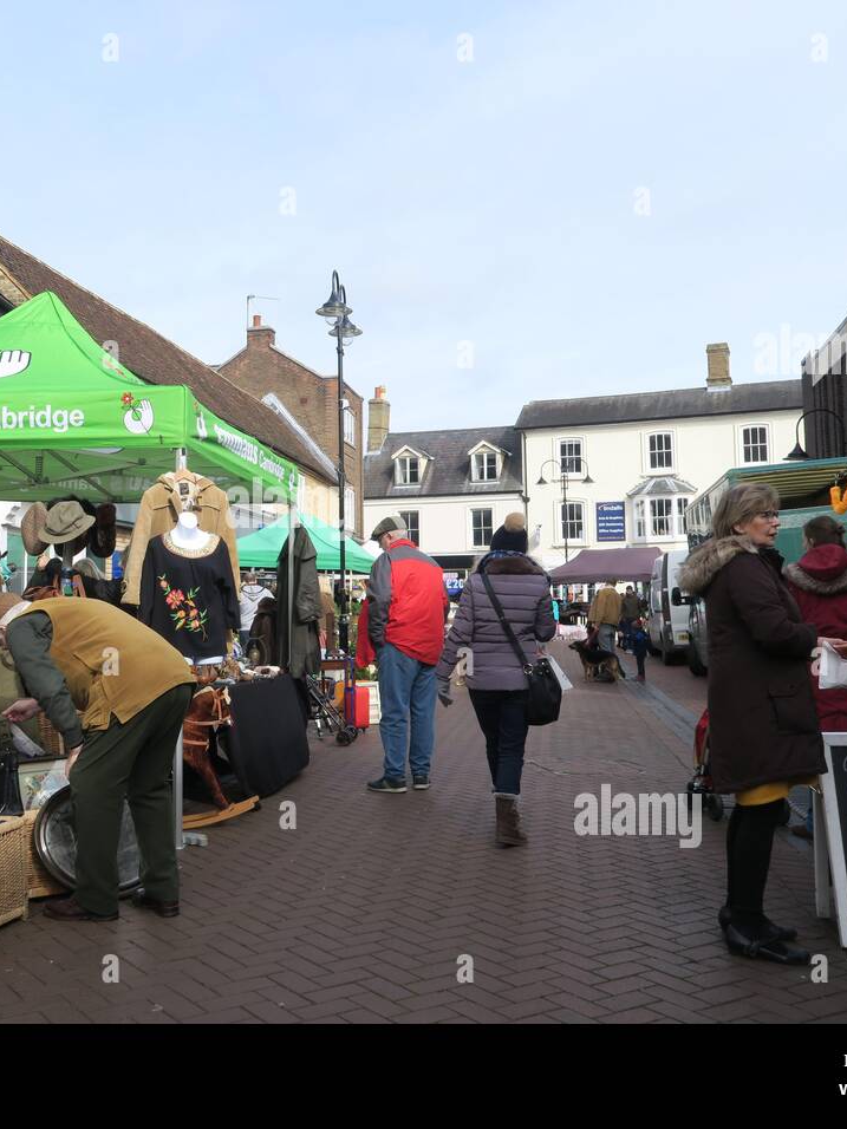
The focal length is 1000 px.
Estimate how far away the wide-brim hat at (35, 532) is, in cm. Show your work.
Edge pixels: (34, 502), (36, 556)
Physical size ≈ 34.0 cm
Size in the image = √((36 - 34)² + (556 - 502)²) = 54 px
Depth = focal length · physical size / size in the image = 1000 · 34.0 / 54 = 629.6 cm
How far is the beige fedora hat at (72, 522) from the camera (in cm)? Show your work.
Edge pixels: (45, 521), (95, 521)
Physical size ≈ 31.3 cm
Size in the image = 95 - 45 = 50 px
Depth = focal length · physical size / size in the image = 1000 · 31.3 / 50 = 626.0 cm
